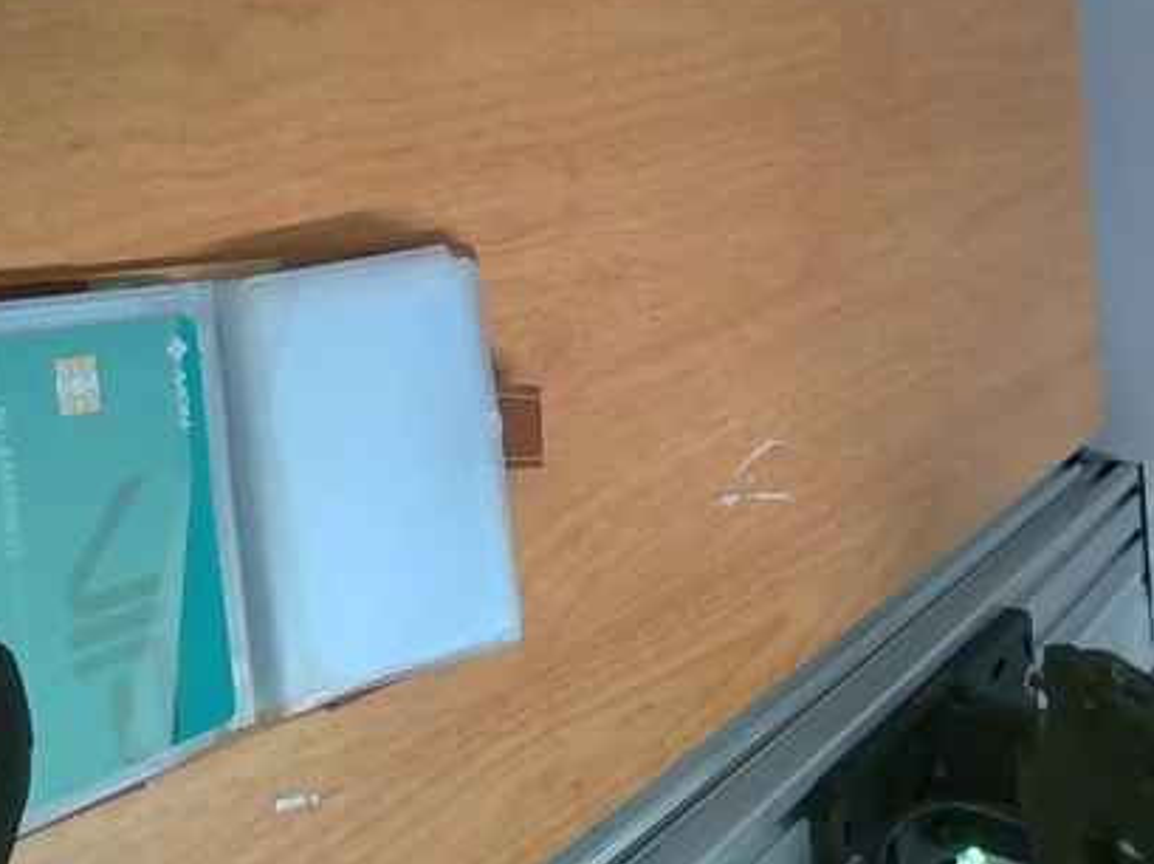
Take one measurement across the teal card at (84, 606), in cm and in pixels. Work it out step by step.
Real span ≈ 8.7 cm
Opposite edges: (55, 325), (103, 780)
Apparent span = √((103 - 55)² + (780 - 325)²) = 458 px
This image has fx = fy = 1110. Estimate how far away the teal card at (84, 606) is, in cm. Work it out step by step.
Depth = focal length × real span / apparent span = 1110 × 8.7 / 458 = 21.1 cm
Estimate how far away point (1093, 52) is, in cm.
64.2
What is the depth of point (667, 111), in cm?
35.2
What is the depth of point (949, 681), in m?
0.475
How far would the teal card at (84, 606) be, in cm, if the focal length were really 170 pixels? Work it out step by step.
Depth = focal length × real span / apparent span = 170 × 8.7 / 458 = 3.2 cm
